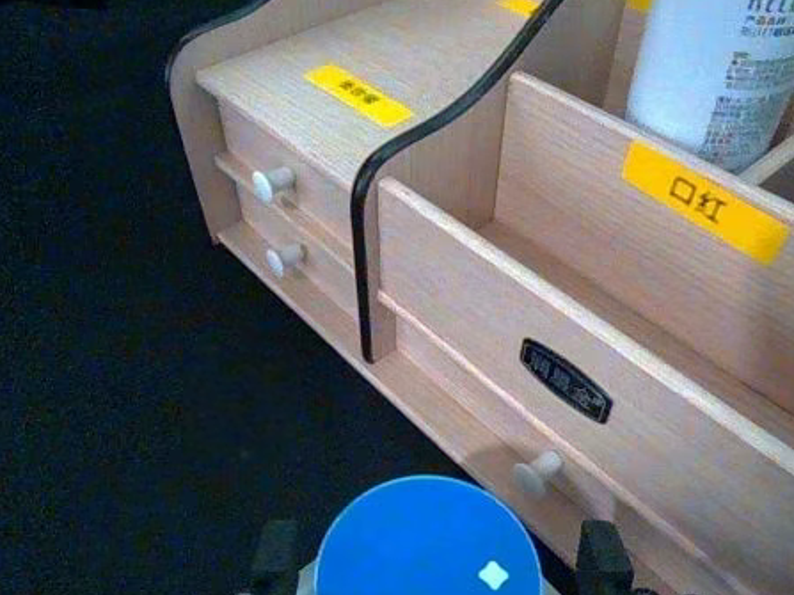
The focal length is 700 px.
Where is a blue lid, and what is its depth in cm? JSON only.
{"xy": [428, 569], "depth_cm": 16.5}
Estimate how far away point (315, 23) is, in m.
0.30
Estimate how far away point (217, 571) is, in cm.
22.2
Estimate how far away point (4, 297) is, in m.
0.30
